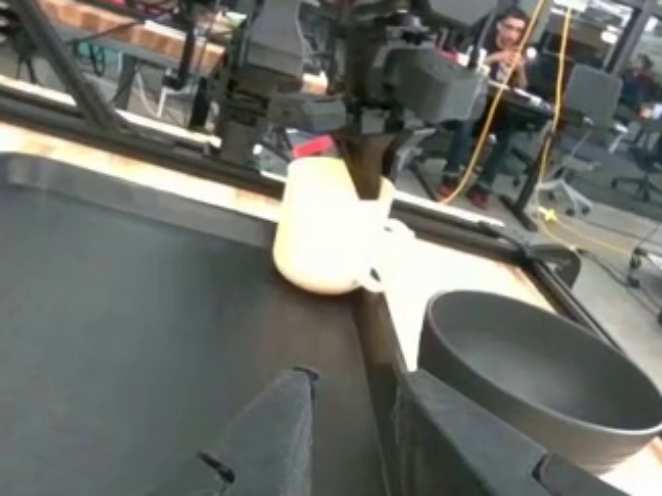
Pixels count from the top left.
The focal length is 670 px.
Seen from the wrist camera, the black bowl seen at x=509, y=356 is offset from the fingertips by 134 millimeters to the right.
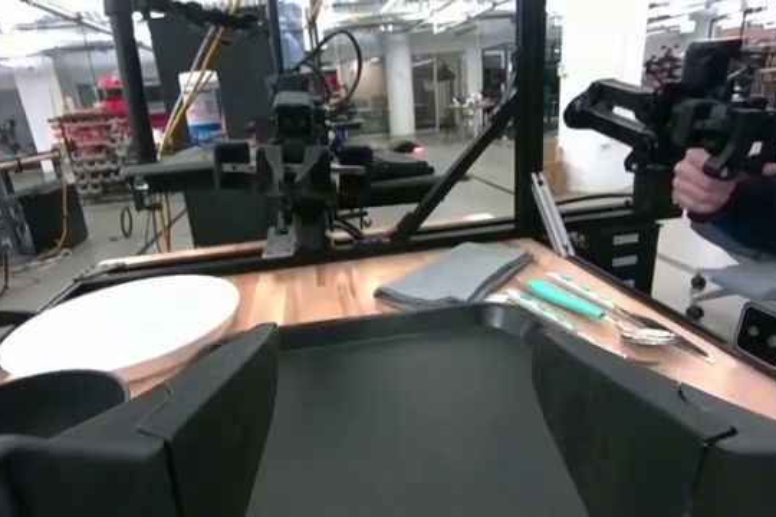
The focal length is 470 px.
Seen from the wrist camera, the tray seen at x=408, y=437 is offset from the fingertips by 23 millimeters to the right.
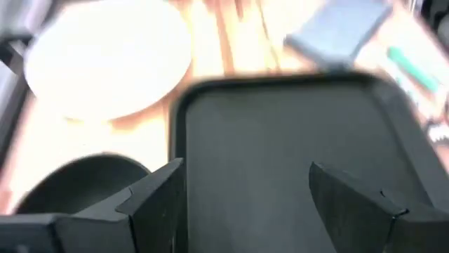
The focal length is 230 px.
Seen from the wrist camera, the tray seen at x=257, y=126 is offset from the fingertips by 42 millimeters to the right.
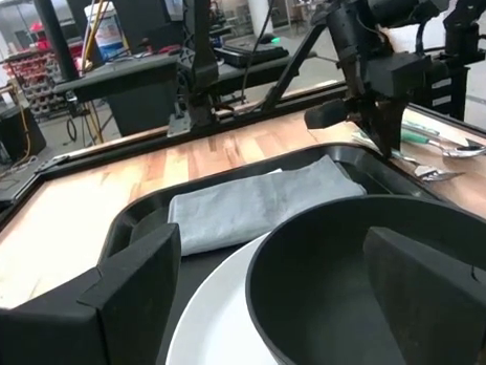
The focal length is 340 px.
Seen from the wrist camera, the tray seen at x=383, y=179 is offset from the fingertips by 165 millimeters to the right.
